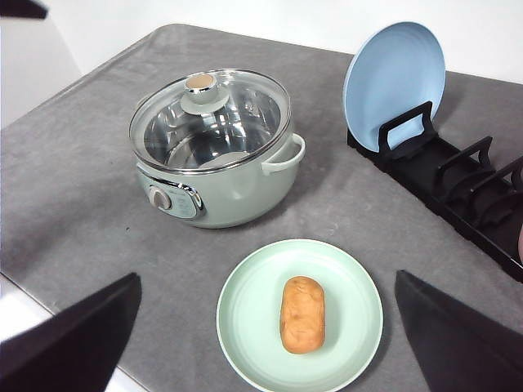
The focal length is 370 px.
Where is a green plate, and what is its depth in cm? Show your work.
Location: (249, 302)
Endpoints: (216, 315), (382, 315)
Size in pixels = 382 - 216 = 166 px
True size ~ 19.9 cm
Distance from the camera = focal length * true size / size in pixels = 370 * 19.9 / 166 = 44.4 cm
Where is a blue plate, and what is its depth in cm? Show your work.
Location: (396, 71)
Endpoints: (345, 113), (441, 51)
Size in pixels = sqrt((441 - 345)**2 + (113 - 51)**2) = 114 px
True size ~ 18.8 cm
Distance from the camera = focal length * true size / size in pixels = 370 * 18.8 / 114 = 61.0 cm
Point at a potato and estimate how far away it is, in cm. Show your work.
Location: (302, 314)
Endpoints: (302, 276), (302, 353)
Size in pixels = 353 - 276 = 77 px
True size ~ 8.7 cm
Distance from the camera = focal length * true size / size in pixels = 370 * 8.7 / 77 = 41.8 cm
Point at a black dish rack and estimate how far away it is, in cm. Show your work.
Location: (489, 224)
Endpoints: (432, 210), (491, 137)
Size in pixels = sqrt((491 - 432)**2 + (210 - 137)**2) = 94 px
True size ~ 13.1 cm
Distance from the camera = focal length * true size / size in pixels = 370 * 13.1 / 94 = 51.6 cm
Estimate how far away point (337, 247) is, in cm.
49.9
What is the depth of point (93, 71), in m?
0.963
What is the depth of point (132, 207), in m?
0.627
